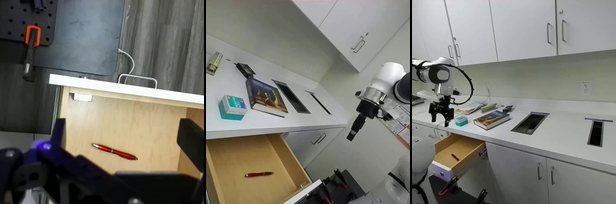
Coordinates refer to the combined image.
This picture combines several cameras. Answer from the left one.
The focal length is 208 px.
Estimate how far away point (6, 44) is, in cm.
43.4
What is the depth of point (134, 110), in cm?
53.5
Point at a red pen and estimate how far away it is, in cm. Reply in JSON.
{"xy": [114, 151], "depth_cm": 52.8}
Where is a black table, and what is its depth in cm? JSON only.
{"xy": [86, 36], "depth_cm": 46.5}
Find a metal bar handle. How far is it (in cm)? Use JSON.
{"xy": [137, 76], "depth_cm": 126.1}
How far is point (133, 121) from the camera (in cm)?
53.6
